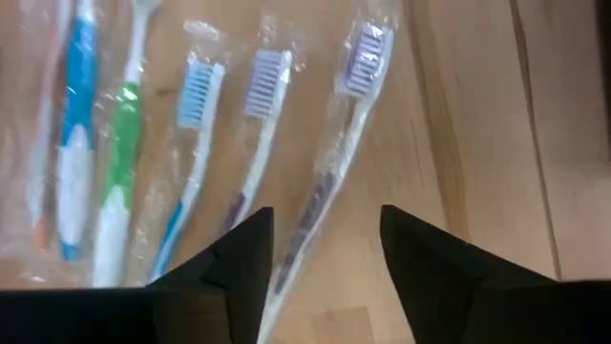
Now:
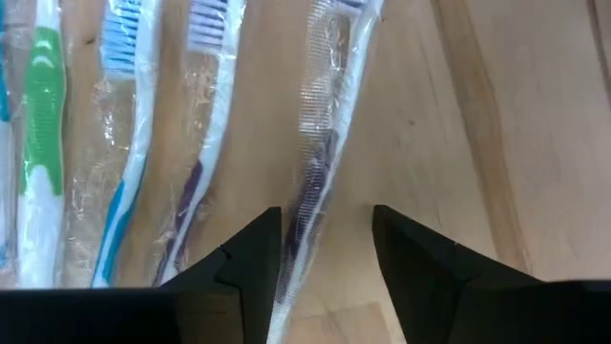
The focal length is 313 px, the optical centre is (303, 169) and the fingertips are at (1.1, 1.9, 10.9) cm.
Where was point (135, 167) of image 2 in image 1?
[191, 193]
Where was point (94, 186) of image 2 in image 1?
[159, 207]
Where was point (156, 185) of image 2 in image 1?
[205, 208]
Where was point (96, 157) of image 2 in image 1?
[162, 183]
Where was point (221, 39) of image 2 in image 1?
[269, 109]
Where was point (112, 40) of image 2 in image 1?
[187, 102]
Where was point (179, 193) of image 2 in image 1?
[225, 216]
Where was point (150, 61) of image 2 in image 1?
[211, 117]
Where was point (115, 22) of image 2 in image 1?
[192, 89]
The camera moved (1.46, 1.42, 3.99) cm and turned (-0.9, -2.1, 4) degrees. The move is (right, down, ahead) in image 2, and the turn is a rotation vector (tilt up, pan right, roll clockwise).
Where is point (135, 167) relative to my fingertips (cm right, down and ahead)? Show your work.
In image 1: (191, 193)
Lens distortion: small
Corrected for the turn = (191, 193) rotated by (0.9, 2.1, -4) degrees = (206, 195)
Parallax in x = 206 - 135 = 71 px
Pixels from centre = 206 - 303 = -97 px
Depth = (focal length * move right - pixels from centre * move ahead) / parallax = (313 * 1.46 - (-97) * 3.99) / 71 = (456.98 - (-387.03)) / 71 = 844.01 / 71 = 11.9 cm
Right of the camera = (x - centre x) * depth / focal length = (135 - 303) * 11.9 / 313 = -6.4 cm
Down from the camera = (y - centre y) * depth / focal length = (167 - 169) * 11.9 / 313 = -0.1 cm
Offset = (right, down, depth) - fingertips = (-6.4, -0.1, 11.9) - (1.1, 1.9, 10.9) = (-7.5, -2.0, 1.0) cm
Between the fingers? no
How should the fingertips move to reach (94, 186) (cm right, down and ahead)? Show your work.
In image 1: (159, 207)
Lens distortion: small
Corrected for the turn = (159, 207) rotated by (0.9, 2.1, -4) degrees = (176, 211)
Parallax in x = 176 - 94 = 82 px
Pixels from centre = 176 - 303 = -127 px
Depth = (focal length * move right - pixels from centre * move ahead) / parallax = (313 * 1.46 - (-127) * 3.99) / 82 = (456.98 - (-506.73)) / 82 = 963.71 / 82 = 11.8 cm
Right of the camera = (x - centre x) * depth / focal length = (94 - 303) * 11.8 / 313 = -7.9 cm
Down from the camera = (y - centre y) * depth / focal length = (186 - 169) * 11.8 / 313 = 0.6 cm
Offset = (right, down, depth) - fingertips = (-7.9, 0.6, 11.8) - (1.1, 1.9, 10.9) = (-9.0, -1.3, 0.9) cm
Between the fingers? no
